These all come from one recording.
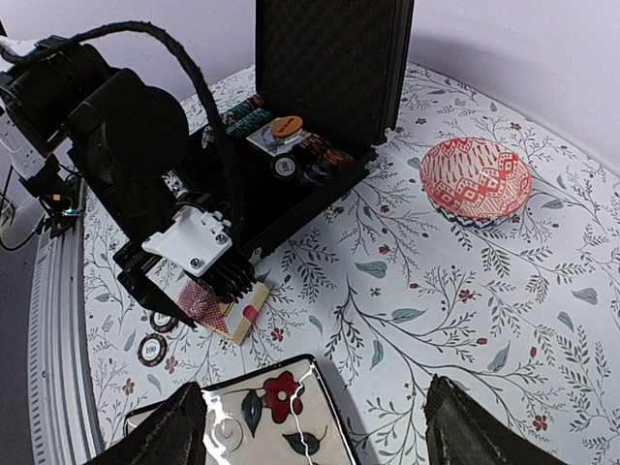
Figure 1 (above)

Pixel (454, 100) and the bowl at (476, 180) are 20.5cm apart.
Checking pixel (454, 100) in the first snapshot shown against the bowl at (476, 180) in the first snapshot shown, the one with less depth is the bowl at (476, 180) in the first snapshot shown.
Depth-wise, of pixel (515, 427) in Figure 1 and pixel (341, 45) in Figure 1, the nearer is pixel (515, 427) in Figure 1.
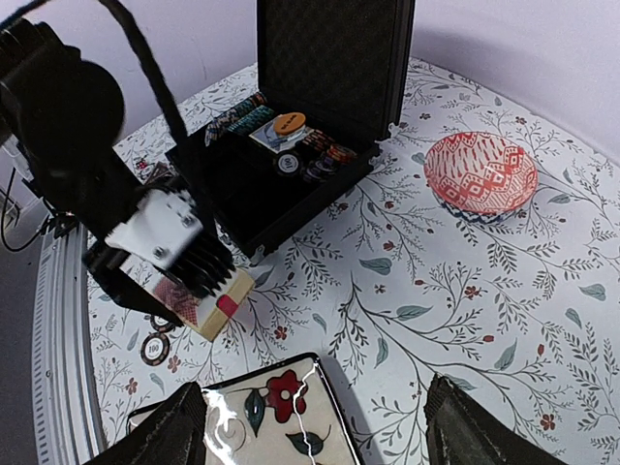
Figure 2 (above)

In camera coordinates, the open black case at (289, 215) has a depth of 34.7cm.
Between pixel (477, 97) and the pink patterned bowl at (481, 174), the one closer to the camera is the pink patterned bowl at (481, 174).
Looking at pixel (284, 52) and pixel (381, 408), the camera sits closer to pixel (381, 408).
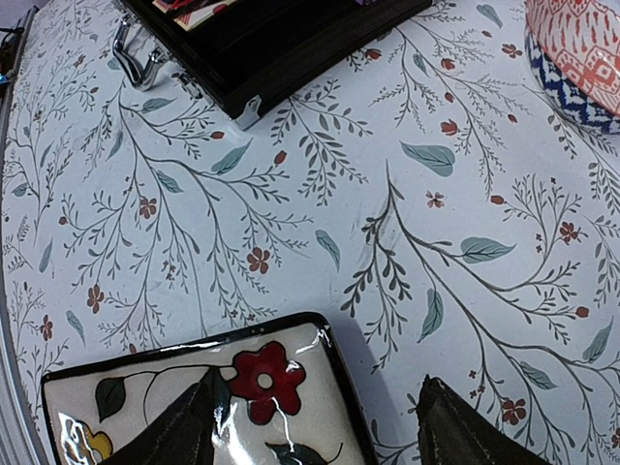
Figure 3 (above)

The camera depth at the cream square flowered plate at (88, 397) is 15.5cm.
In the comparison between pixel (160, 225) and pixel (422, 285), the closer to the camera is pixel (422, 285).
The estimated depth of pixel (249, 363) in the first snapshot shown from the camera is 29.4cm.
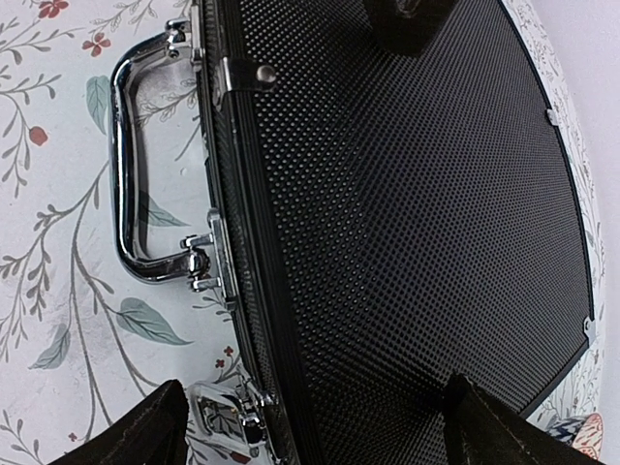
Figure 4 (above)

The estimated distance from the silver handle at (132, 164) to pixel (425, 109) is 11.3cm.
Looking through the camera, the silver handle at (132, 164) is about 11.5cm away.
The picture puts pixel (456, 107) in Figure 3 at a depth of 18.6cm.
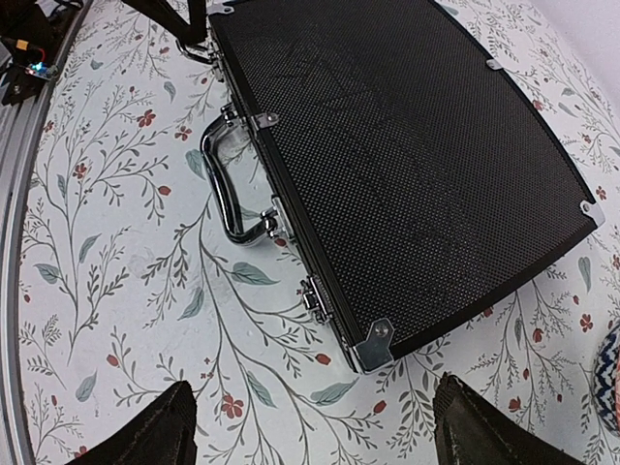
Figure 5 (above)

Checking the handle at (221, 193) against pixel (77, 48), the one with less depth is the handle at (221, 193).
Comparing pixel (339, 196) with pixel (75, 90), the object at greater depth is pixel (75, 90).
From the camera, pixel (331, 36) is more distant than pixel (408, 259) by 5.7cm.
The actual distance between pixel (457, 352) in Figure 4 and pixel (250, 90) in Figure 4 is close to 10.4cm.
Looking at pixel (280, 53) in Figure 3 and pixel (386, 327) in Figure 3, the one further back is pixel (280, 53) in Figure 3.
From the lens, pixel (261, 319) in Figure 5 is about 20.7cm away.
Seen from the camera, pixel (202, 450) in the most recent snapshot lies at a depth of 17.4cm.
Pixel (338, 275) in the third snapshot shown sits 17.0cm from the camera.
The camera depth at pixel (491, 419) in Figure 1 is 6.4cm.
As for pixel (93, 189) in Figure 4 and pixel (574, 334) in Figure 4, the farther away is pixel (574, 334) in Figure 4.
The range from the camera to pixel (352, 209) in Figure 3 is 17.9cm.
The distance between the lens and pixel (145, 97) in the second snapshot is 72.5cm.
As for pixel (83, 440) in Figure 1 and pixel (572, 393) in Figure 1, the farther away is pixel (83, 440) in Figure 1.
